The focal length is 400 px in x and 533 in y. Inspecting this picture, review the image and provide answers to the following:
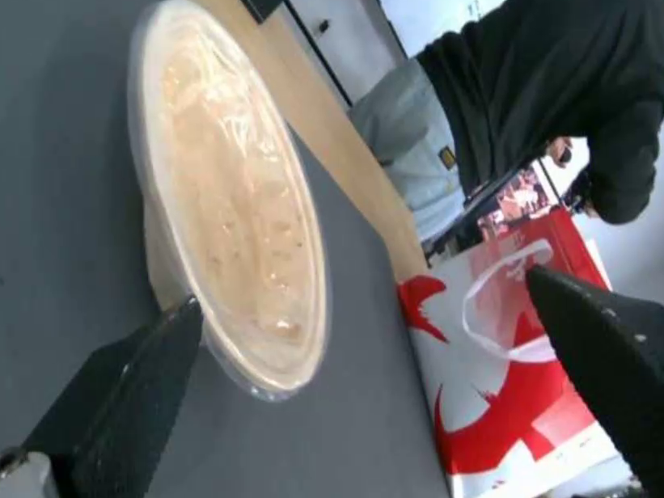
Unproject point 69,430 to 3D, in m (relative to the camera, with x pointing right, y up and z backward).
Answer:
(-0.047, -0.024, -0.069)

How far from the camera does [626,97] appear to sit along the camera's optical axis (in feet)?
3.14

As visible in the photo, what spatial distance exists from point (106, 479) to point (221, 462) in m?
0.17

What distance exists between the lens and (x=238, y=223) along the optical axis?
0.29 m

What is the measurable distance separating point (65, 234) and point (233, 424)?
0.408 ft

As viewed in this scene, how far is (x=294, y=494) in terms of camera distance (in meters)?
0.27

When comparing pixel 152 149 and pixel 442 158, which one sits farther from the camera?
pixel 442 158

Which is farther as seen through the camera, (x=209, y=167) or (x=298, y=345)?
(x=209, y=167)

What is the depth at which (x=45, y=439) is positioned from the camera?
0.225ft

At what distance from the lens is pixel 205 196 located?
0.28 m

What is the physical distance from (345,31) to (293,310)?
3.03 metres

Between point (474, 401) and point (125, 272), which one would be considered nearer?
point (125, 272)

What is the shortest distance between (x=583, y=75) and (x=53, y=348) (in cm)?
116.2

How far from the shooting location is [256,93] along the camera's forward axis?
1.013 ft

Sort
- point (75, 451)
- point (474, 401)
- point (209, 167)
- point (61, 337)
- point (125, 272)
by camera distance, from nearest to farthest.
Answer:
point (75, 451) < point (61, 337) < point (125, 272) < point (209, 167) < point (474, 401)

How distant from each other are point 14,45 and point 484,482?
0.59 metres

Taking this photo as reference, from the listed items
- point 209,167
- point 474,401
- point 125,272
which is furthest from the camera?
point 474,401

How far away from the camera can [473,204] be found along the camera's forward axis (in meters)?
1.25

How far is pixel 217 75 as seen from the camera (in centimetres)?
28.3

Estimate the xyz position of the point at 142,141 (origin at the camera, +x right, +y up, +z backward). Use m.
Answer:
(-0.086, 0.037, -0.179)

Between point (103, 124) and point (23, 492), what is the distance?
223mm

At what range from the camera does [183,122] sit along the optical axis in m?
0.26

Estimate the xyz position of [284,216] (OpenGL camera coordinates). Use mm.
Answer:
(-36, 18, -300)
